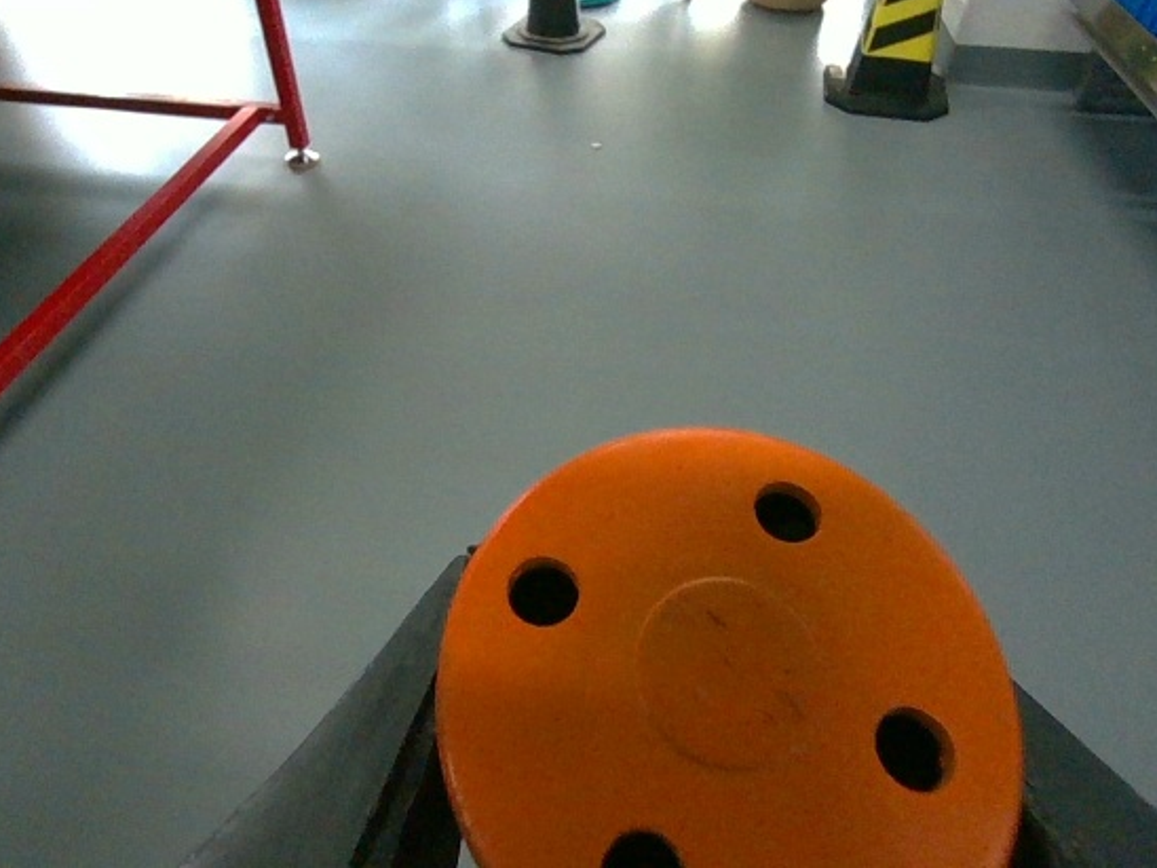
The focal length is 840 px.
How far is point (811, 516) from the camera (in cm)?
7.1
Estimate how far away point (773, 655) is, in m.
0.066
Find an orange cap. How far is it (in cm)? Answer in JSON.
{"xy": [716, 662], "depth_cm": 6.5}
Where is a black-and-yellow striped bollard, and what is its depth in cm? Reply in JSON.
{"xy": [904, 7], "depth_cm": 225.9}
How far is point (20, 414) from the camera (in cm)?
146.6
